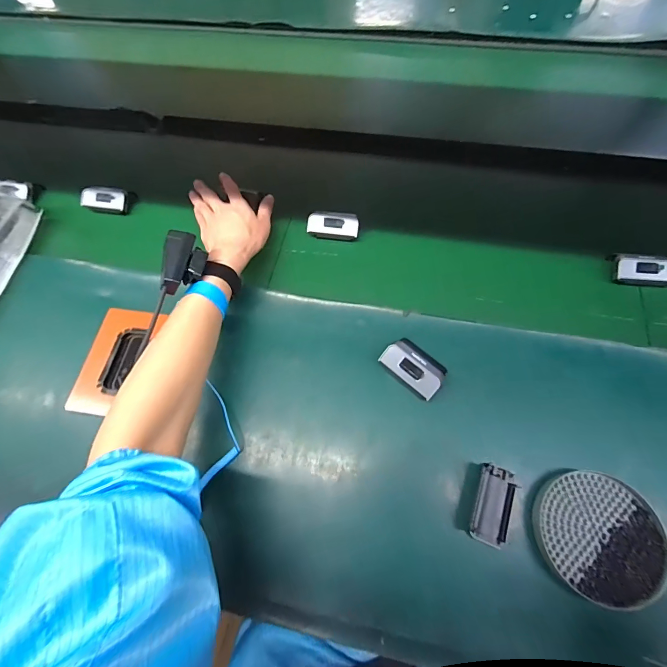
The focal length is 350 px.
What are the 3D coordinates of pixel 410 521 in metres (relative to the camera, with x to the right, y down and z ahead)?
(0.083, 0.203, 0.390)

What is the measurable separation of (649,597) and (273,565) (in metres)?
0.35

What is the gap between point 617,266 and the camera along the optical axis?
1.520 feet

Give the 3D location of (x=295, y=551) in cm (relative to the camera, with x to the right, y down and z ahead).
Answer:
(-4.0, 23.3, 38.8)

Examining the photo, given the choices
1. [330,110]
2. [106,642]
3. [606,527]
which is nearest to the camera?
[106,642]

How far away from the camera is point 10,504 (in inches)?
17.26

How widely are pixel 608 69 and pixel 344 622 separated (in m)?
1.24

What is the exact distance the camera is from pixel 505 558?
14.64 inches

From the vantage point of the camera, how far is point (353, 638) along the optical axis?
35.5 cm

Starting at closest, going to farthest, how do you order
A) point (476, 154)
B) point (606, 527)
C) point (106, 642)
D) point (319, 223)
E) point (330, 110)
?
point (106, 642)
point (606, 527)
point (319, 223)
point (476, 154)
point (330, 110)

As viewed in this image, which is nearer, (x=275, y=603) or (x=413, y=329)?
(x=275, y=603)

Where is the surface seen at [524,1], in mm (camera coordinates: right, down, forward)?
(432, -750, 760)

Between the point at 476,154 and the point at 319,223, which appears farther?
the point at 476,154

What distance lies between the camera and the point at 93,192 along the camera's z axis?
0.57 metres

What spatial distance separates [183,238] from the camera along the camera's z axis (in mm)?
402

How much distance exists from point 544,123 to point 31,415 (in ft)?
4.15

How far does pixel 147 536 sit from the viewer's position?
0.23 m

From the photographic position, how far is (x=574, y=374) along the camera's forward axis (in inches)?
17.51

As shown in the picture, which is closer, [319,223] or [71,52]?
[319,223]

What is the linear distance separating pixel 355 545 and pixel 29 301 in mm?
560

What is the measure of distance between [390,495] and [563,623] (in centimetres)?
19.7

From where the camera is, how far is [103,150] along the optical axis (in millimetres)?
690

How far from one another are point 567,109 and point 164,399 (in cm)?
113.8
